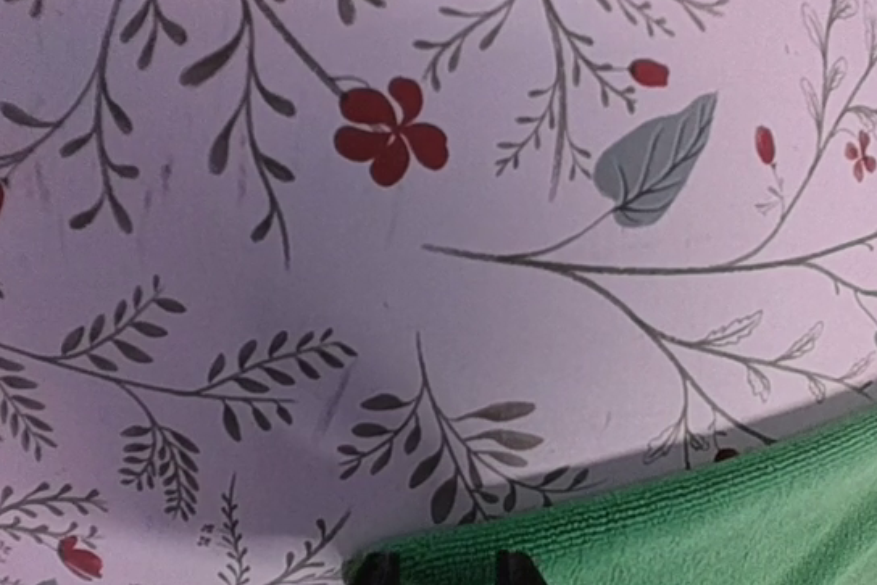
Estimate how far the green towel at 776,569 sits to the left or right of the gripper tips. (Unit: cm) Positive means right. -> 8.8
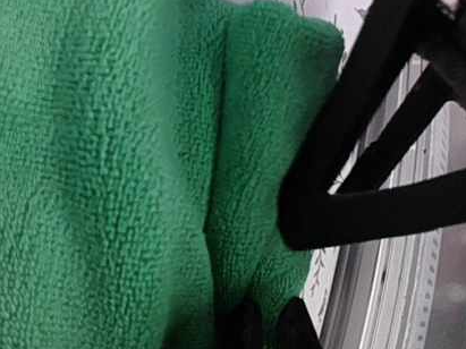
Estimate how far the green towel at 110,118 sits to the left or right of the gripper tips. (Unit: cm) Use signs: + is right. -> -2.6
